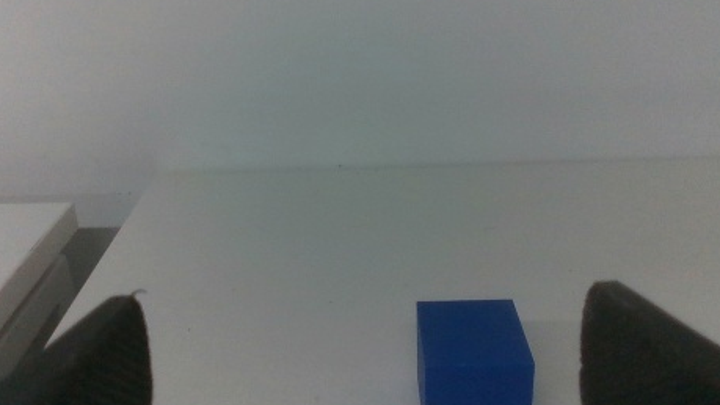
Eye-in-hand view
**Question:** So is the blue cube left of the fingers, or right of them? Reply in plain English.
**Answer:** Right, I think.

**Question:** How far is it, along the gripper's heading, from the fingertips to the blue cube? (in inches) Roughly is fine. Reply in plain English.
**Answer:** 6 inches along the approach axis.

